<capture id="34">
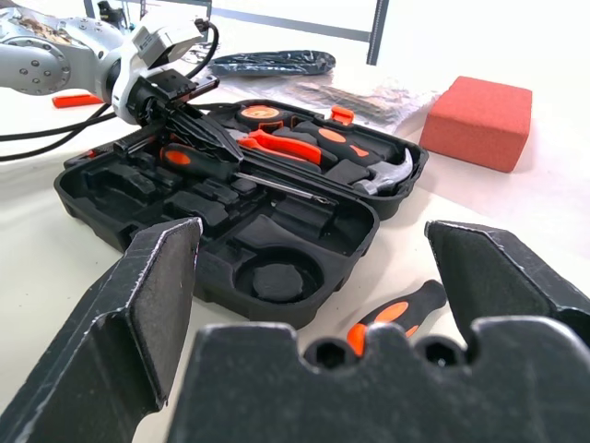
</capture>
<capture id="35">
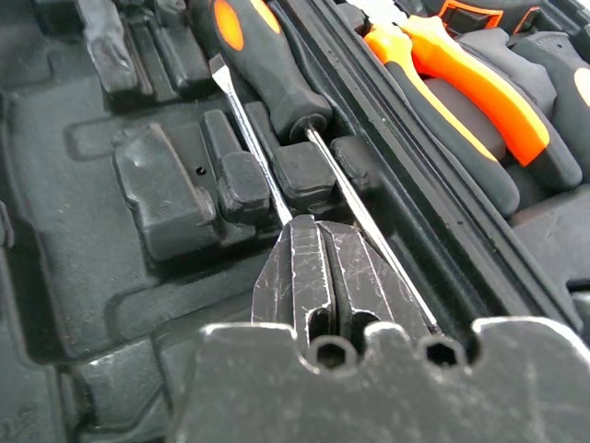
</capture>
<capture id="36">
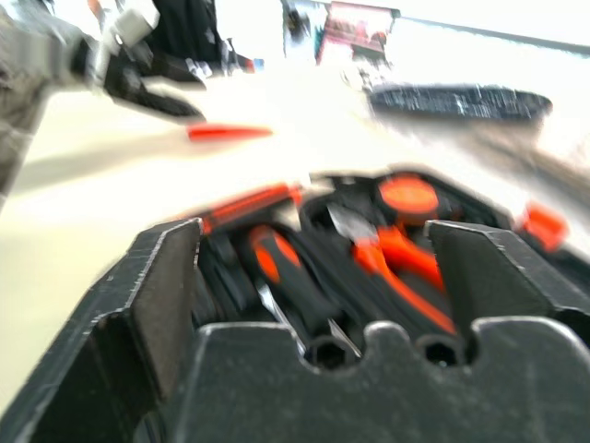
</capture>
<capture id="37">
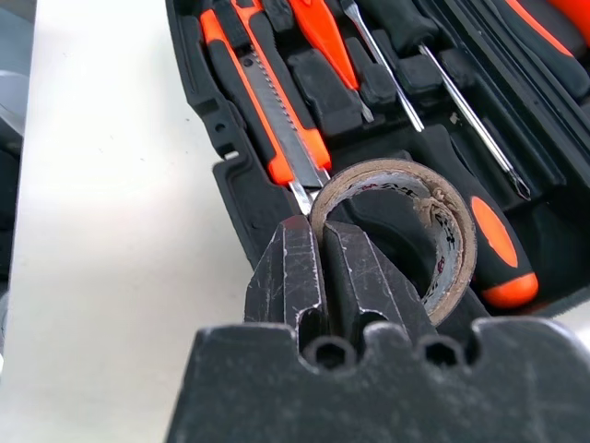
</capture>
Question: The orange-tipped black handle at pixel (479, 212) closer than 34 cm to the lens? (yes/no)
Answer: Yes

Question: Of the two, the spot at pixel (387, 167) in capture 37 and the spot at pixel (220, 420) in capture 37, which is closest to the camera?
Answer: Should be the spot at pixel (220, 420) in capture 37.

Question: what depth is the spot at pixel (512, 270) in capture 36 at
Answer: Somewhere near 6.6 cm.

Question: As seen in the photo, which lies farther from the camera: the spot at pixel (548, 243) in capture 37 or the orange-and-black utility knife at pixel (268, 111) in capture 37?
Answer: My answer is the orange-and-black utility knife at pixel (268, 111) in capture 37.

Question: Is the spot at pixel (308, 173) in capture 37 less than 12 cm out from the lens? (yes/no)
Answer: No

